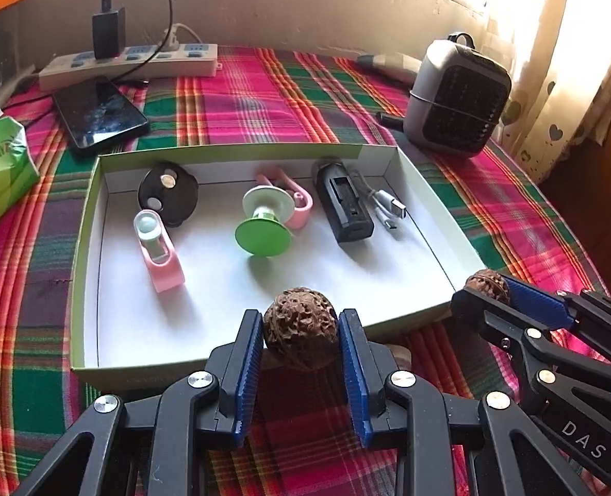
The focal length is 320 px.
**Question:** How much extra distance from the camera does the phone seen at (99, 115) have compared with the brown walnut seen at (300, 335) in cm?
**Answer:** 13.9 centimetres farther.

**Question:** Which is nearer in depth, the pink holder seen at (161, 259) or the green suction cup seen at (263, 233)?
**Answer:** Pretty sure it's the pink holder.

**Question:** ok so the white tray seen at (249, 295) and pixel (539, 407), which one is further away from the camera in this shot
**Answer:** The farther one is the white tray seen at (249, 295).

